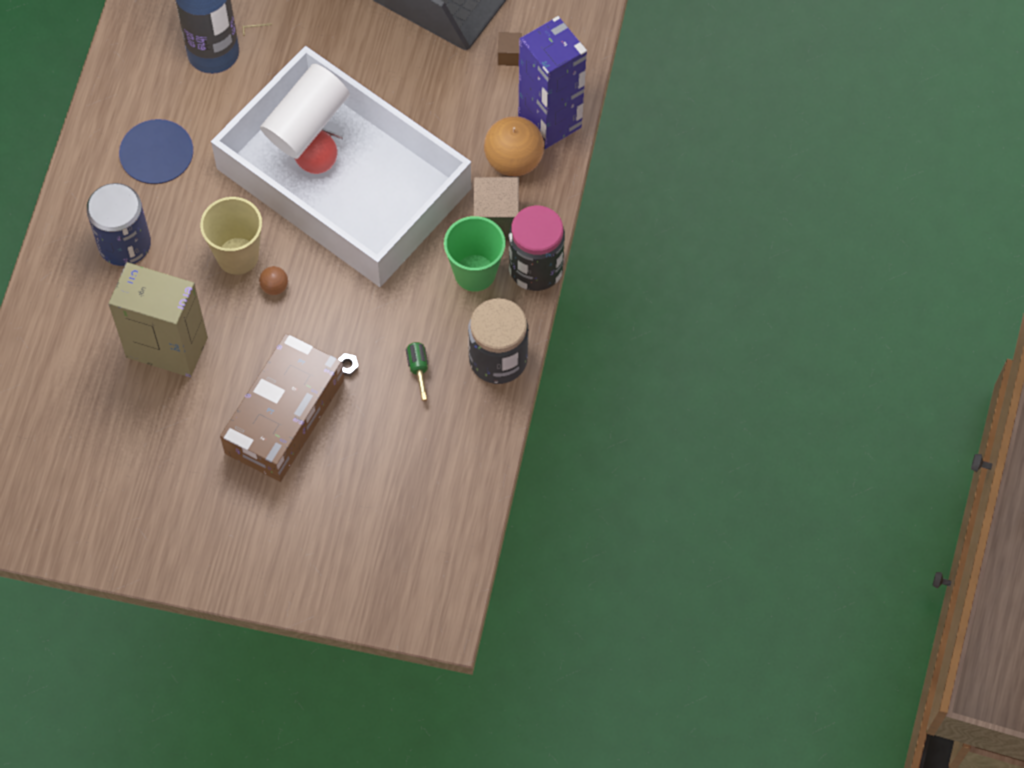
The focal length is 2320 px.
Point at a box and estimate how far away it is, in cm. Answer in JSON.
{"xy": [496, 201], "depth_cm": 318.3}
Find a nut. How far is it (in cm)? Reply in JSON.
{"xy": [351, 360], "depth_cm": 314.4}
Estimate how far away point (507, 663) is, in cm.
384.0
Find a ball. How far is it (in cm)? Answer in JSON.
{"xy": [273, 280], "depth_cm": 316.2}
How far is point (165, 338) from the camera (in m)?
3.05
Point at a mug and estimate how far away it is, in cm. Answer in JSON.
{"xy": [305, 111], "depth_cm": 315.2}
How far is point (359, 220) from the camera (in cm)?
324.2
